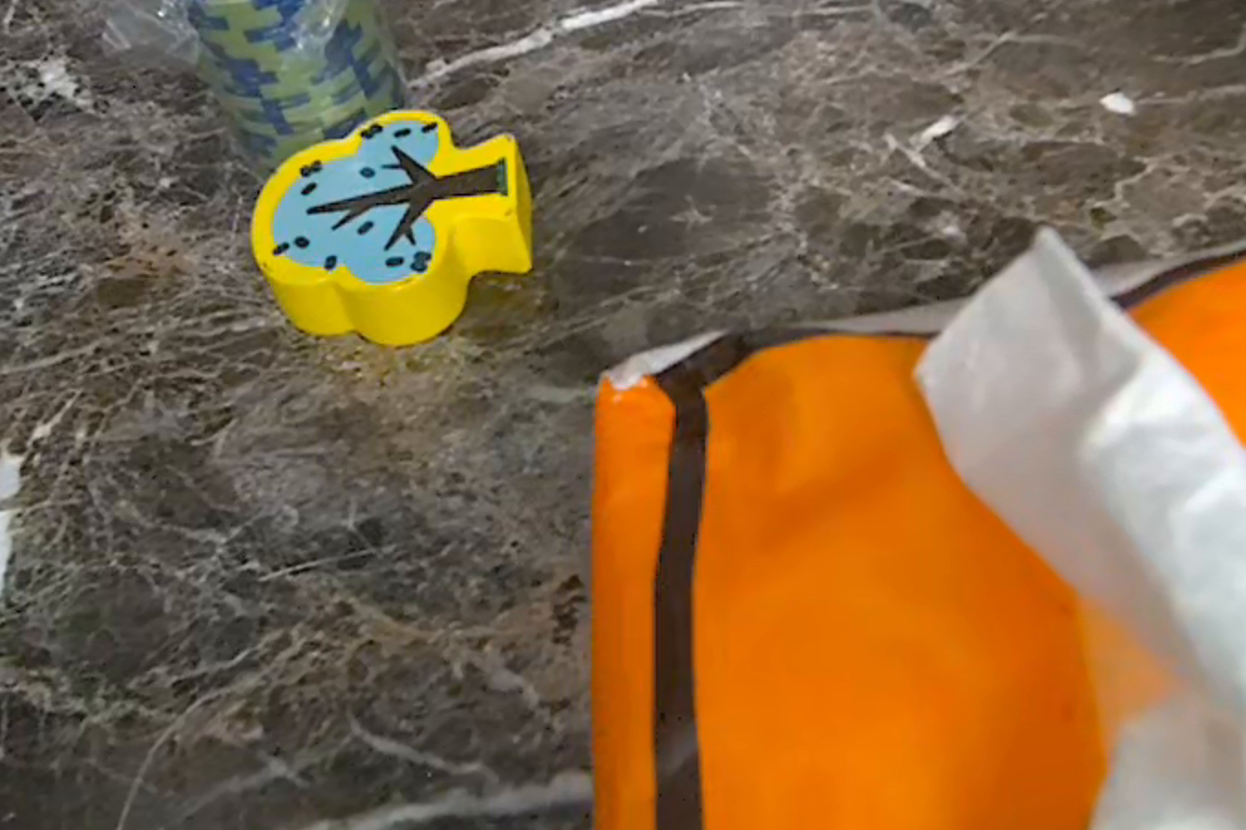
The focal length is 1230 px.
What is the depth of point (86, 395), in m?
0.25
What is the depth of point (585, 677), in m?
0.19
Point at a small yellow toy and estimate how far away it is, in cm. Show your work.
Position in the image: (395, 212)
Edge pixels: (270, 283), (524, 177)
Size in pixels = √((524 - 270)² + (283 - 177)²) = 275 px
Physical size ≈ 5.3 cm
Distance from the camera = focal length · physical size / size in pixels = 1230 · 5.3 / 275 = 23.7 cm
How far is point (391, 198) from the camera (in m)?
0.25
